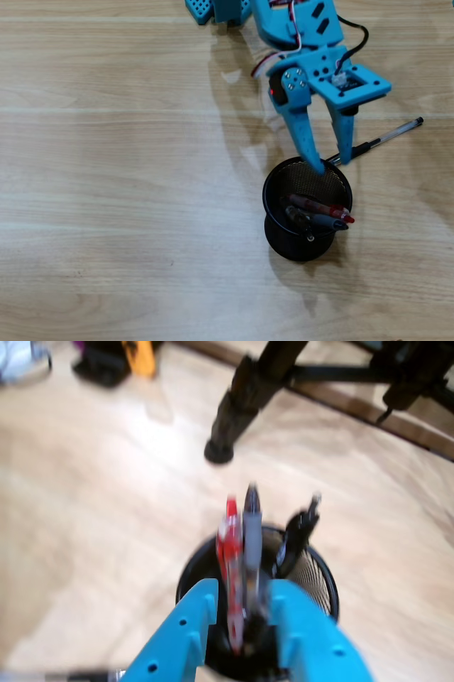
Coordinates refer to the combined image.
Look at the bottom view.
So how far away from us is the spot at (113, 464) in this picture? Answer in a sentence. From the lens, the spot at (113, 464) is about 32.7 centimeters away.
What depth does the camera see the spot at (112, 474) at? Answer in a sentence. From where the picture was taken, the spot at (112, 474) is about 32.2 centimeters away.
